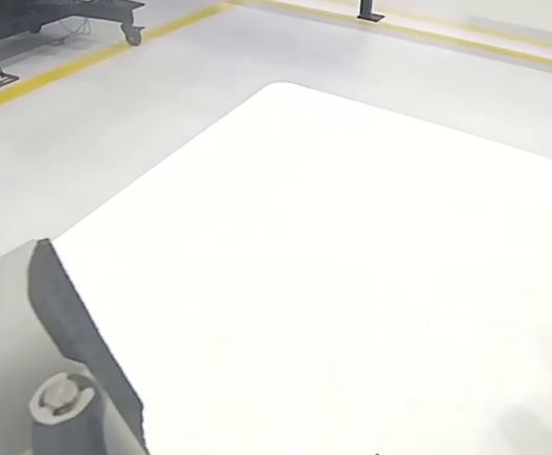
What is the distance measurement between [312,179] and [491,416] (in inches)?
12.87

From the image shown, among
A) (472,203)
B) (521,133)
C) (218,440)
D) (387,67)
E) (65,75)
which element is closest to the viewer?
(218,440)

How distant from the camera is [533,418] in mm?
341

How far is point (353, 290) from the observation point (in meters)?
0.445

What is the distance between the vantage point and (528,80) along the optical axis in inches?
97.29

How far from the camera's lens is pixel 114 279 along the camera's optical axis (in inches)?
17.60

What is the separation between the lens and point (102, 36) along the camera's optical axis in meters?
2.685

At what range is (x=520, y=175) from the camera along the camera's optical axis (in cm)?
60.9

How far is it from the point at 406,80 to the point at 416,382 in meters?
2.274

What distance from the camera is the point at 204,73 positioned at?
2.378 meters

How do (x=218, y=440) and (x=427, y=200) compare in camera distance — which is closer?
(x=218, y=440)

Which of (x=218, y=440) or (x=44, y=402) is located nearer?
(x=44, y=402)

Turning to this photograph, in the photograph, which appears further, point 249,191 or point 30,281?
point 249,191

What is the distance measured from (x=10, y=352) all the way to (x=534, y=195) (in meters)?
0.609

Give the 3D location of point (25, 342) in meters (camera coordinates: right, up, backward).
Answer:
(-0.040, -0.019, -0.086)

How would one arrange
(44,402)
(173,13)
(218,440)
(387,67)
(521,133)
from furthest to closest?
1. (173,13)
2. (387,67)
3. (521,133)
4. (218,440)
5. (44,402)

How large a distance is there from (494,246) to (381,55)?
2.389 metres

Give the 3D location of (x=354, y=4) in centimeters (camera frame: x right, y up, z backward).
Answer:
(49.2, 140.4, -319.0)

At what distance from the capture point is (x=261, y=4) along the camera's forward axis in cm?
325.0

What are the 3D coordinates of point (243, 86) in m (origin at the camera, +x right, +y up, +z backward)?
(-0.135, 0.609, -2.268)

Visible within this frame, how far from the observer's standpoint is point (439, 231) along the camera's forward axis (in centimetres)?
51.4

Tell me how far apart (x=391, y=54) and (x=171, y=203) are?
243.3 centimetres

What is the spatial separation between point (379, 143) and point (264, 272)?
11.21 inches
